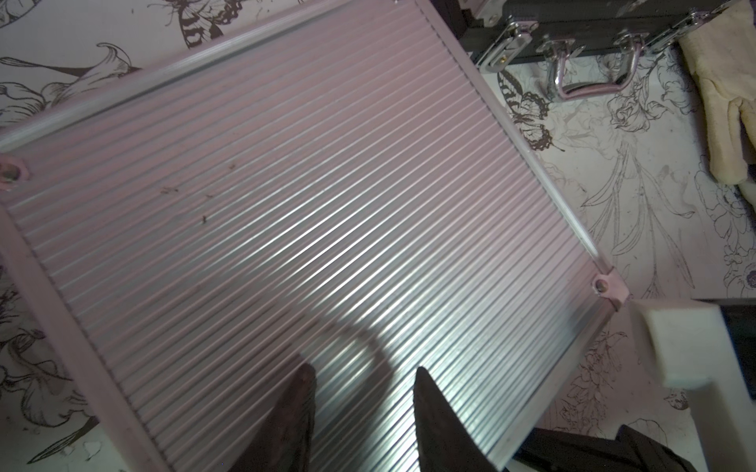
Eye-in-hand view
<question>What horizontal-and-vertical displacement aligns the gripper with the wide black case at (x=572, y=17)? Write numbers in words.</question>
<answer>six inches to the right and five inches up</answer>
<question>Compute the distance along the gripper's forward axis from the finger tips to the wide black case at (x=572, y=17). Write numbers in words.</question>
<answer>seven inches</answer>
